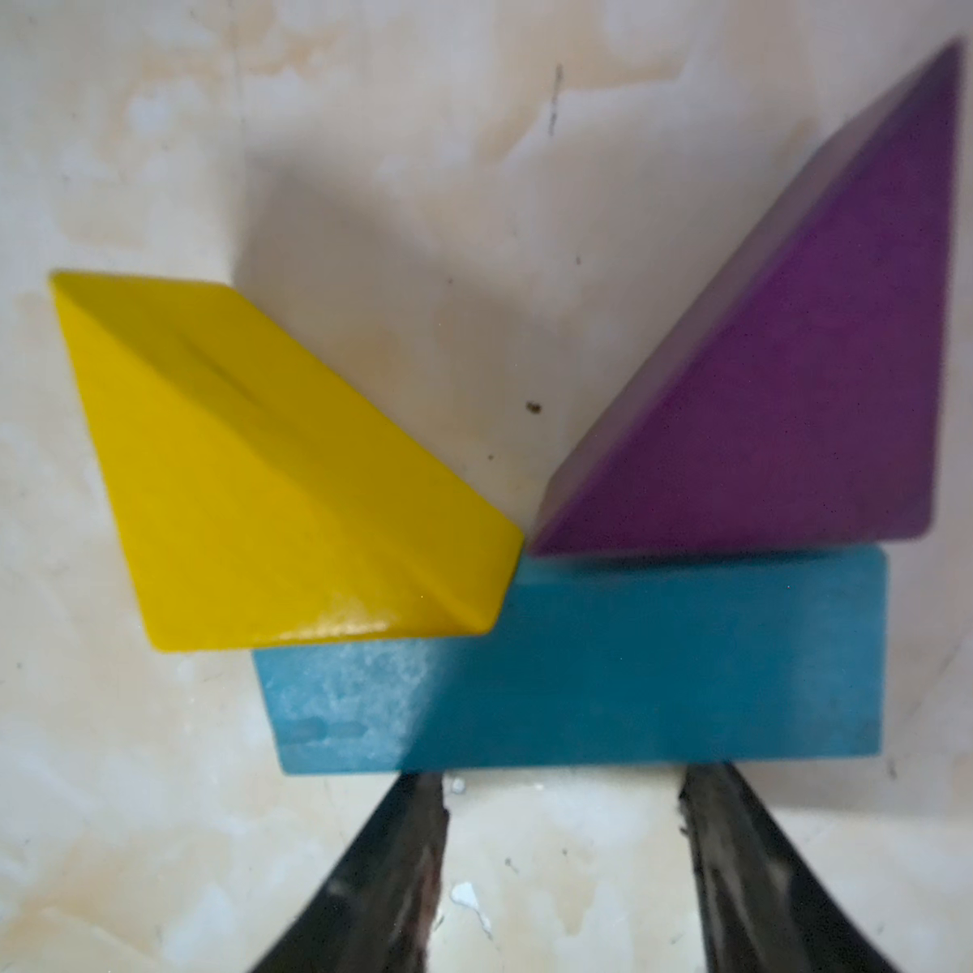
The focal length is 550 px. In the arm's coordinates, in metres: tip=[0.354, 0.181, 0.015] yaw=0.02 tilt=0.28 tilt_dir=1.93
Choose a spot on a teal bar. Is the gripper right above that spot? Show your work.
Teal bar: pixel (614, 674)
Where the gripper would land: (572, 769)
Gap right in the image ≈ 0.008 m
Gap up in the image ≈ 0.028 m
Image right, in the arm's axes = (cos(yaw), sin(yaw)) = (cos(0.02), sin(0.02)) = (1.000, 0.020)
Image up, in the arm's axes = (-sin(yaw), cos(yaw)) = (-0.020, 1.000)
Move = gap right × image right + gap up × image up = 0.008 × (1.000, 0.020) + 0.028 × (-0.020, 1.000) = (0.007, 0.028) m
Goal = tip + move = (0.354, 0.181) + (0.007, 0.028) = (0.361, 0.209) m
Distance to move = √(0.007² + 0.028²) = 0.029 m
Lined up (within 0.02 m)? 0.029 ≥ 0.02, so no
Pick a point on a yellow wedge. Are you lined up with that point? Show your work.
Yellow wedge: pixel (276, 481)
Where the gripper would land: (572, 769)
Gap right in the image ≈ -0.030 m
Gap up in the image ≈ 0.056 m
Image right, in the arm's axes = (cos(yaw), sin(yaw)) = (cos(0.02), sin(0.02)) = (1.000, 0.020)
Image up, in the arm's axes = (-sin(yaw), cos(yaw)) = (-0.020, 1.000)
Move = gap right × image right + gap up × image up = -0.030 × (1.000, 0.020) + 0.056 × (-0.020, 1.000) = (-0.031, 0.055) m
Goal = tip + move = (0.354, 0.181) + (-0.031, 0.055) = (0.323, 0.236) m
Distance to move = √((-0.031)² + 0.055²) = 0.063 m
Lined up (within 0.02 m)? 0.063 ≥ 0.02, so no
